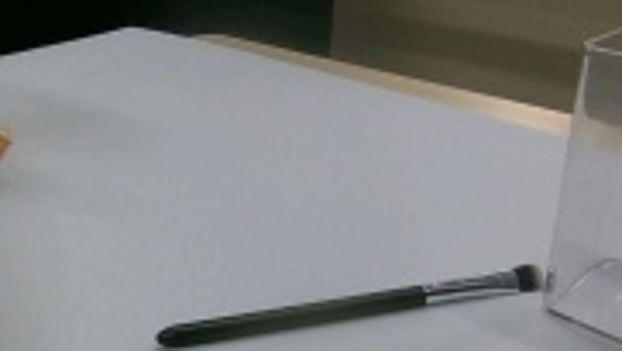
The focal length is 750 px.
What's the distance between the spot at pixel <139, 160> and the makeup brush @ <345, 307>, in inches? Leave out the unit.
7.5
What's the distance between the spot at pixel <400, 36> and the spot at pixel <365, 43>, in inches? Leave out the unit.
4.1
What's the distance between the spot at pixel <97, 294> and the spot at pixel <445, 218>, in inches? Leave out the unit.
6.5
What's the distance between the spot at pixel <596, 135> and the spot at pixel <527, 115>, in inches? Leave out the unit.
12.2
Camera-wise, the makeup brush @ <345, 307> or the spot at pixel <139, 160>, which is closer?
makeup brush @ <345, 307>
Of the spot at pixel <596, 135> and the spot at pixel <445, 218>, which is a longer way from the camera?
spot at pixel <445, 218>
What's the distance to the spot at pixel <527, 115> from the camera position, in inches? Leave out the unit.
21.9
Okay, how far behind the spot at pixel <97, 294> does the spot at pixel <400, 36> sit, in inches? Leave out the unit.
61.4
